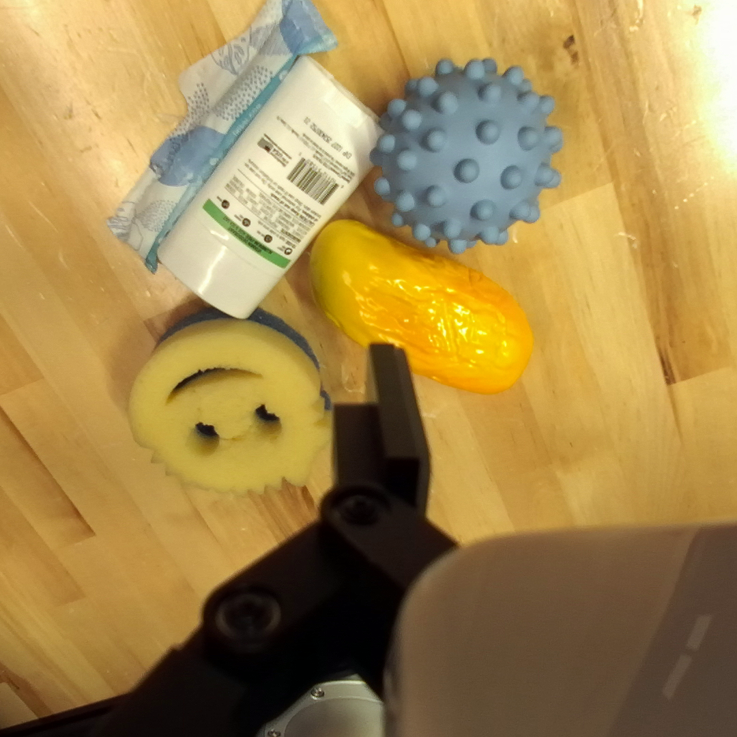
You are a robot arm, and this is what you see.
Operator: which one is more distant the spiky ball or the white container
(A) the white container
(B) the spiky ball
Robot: A
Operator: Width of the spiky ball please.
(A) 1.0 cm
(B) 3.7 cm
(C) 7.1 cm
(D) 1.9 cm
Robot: C
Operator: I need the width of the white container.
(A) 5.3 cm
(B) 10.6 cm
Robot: A
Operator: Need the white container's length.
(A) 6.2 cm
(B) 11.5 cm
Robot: B
